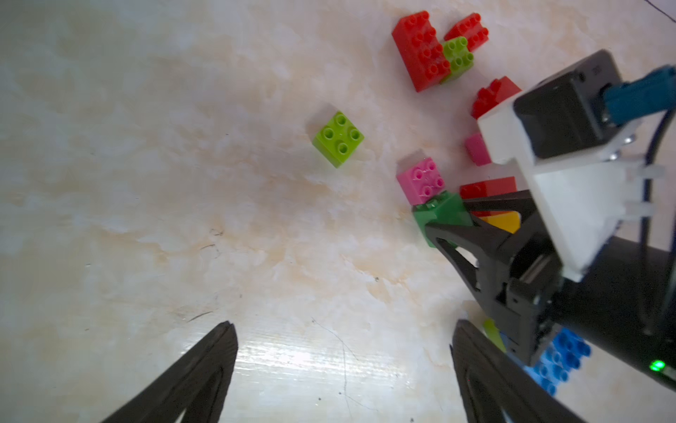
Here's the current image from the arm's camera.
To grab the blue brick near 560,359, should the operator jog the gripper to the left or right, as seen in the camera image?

Right.

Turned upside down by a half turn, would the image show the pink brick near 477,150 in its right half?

No.

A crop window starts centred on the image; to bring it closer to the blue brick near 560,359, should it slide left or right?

Right.

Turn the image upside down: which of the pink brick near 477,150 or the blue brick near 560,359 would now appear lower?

The pink brick.

